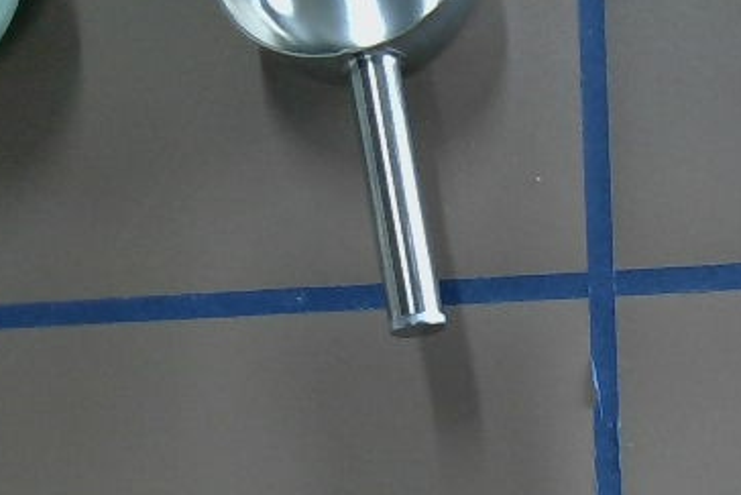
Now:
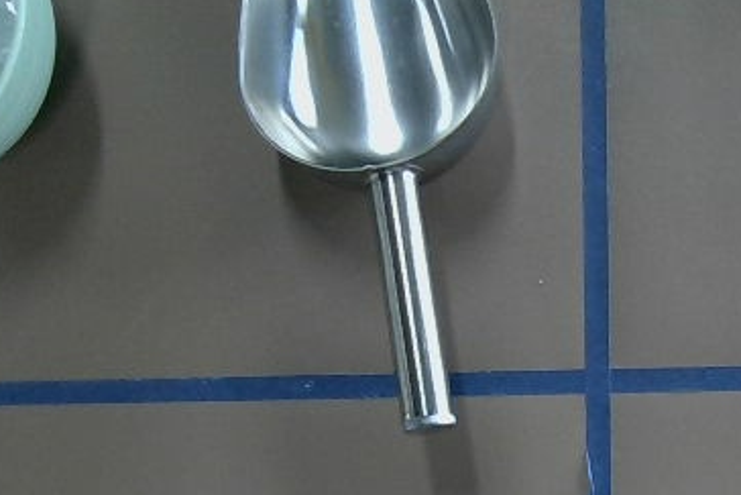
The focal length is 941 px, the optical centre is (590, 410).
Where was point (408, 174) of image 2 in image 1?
[388, 58]
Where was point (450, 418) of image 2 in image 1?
[440, 318]
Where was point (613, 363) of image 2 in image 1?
[617, 264]
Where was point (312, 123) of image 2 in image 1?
[286, 10]
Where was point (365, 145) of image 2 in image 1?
[344, 32]
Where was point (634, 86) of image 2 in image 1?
out of view
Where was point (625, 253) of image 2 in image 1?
[628, 145]
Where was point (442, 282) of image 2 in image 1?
[435, 183]
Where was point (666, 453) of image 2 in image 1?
[676, 358]
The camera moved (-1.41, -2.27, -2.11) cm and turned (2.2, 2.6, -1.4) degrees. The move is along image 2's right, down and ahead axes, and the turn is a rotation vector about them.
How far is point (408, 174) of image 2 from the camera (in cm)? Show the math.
In image 1: (388, 58)
Lens distortion: small
Without the rotation = (388, 58) rotated by (-2.2, -2.6, 1.4) degrees = (354, 90)
Parallax in y = 90 - 174 = -84 px
Pixels from centre = 90 - 410 = -320 px
Depth = (focal length * move down - pixels from centre * move ahead) / parallax = (941 * (-2.27) - (-320) * (-2.11)) / (-84) = (-2136.07 - 675.2) / (-84) = -2811.27 / (-84) = 33.5 cm
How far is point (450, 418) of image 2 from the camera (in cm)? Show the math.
In image 1: (440, 318)
Lens distortion: small
Without the rotation = (440, 318) rotated by (-2.2, -2.6, 1.4) degrees = (398, 350)
Parallax in y = 350 - 418 = -68 px
Pixels from centre = 350 - 410 = -60 px
Depth = (focal length * move down - pixels from centre * move ahead) / parallax = (941 * (-2.27) - (-60) * (-2.11)) / (-68) = (-2136.07 - 126.6) / (-68) = -2262.67 / (-68) = 33.3 cm
